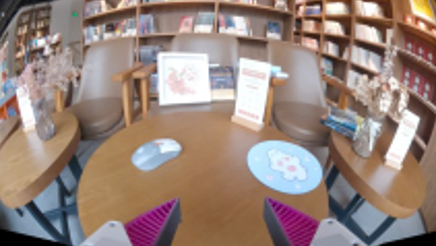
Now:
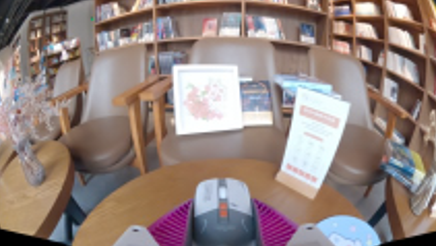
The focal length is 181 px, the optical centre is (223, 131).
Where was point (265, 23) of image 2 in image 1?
[235, 21]
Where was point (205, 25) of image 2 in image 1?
[182, 23]
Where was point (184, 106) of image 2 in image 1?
[166, 84]
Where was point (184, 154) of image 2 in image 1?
[166, 116]
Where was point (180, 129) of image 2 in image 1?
[163, 100]
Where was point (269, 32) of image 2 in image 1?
[238, 29]
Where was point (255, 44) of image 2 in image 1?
[223, 38]
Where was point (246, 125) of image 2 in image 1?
[214, 99]
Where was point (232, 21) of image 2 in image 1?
[206, 19]
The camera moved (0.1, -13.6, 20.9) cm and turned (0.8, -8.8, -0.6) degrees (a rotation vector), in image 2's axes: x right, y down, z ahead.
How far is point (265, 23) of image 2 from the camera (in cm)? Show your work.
Match in image 1: (235, 21)
Lens distortion: too large to triangulate
Estimated depth ≈ 145.1 cm
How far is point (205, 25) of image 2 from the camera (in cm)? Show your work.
Match in image 1: (182, 23)
Lens distortion: too large to triangulate
Estimated depth ≈ 168.2 cm
